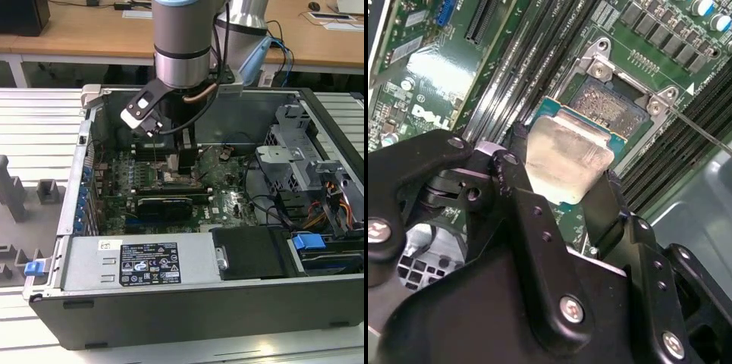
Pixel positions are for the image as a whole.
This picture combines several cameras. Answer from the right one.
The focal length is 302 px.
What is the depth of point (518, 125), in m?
0.14
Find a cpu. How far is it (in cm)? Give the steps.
Location: (569, 151)
Edges: (527, 136), (599, 176)
Apparent size = sqrt((599 - 527)**2 + (176 - 136)**2) = 82 px
Real size ~ 4.1 cm
Distance from the camera = focal length * real size / apparent size = 302 * 4.1 / 82 = 15.1 cm
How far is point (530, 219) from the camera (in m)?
0.08
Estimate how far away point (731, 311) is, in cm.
9.1
